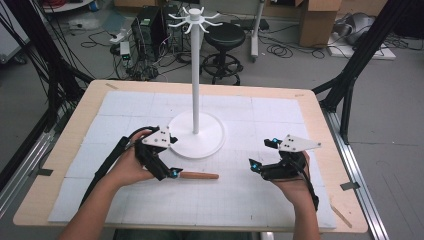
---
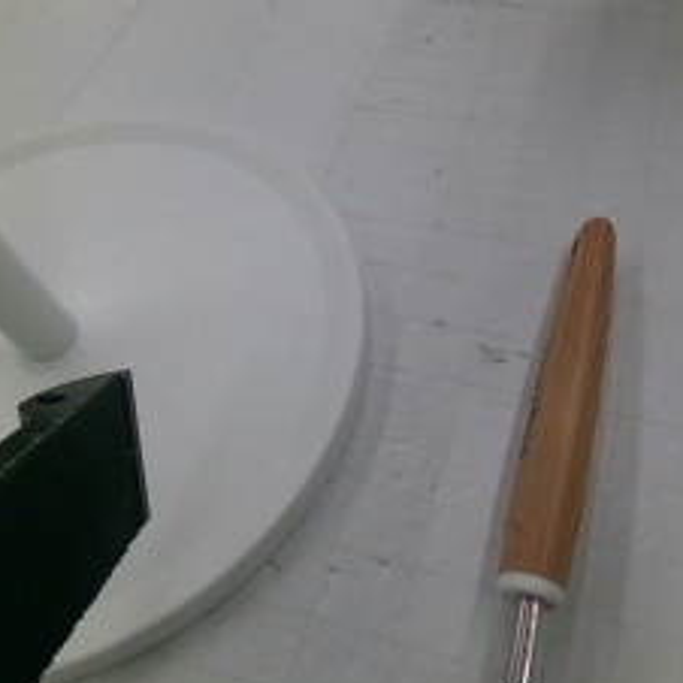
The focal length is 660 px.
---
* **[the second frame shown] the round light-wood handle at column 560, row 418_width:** 18 millimeters
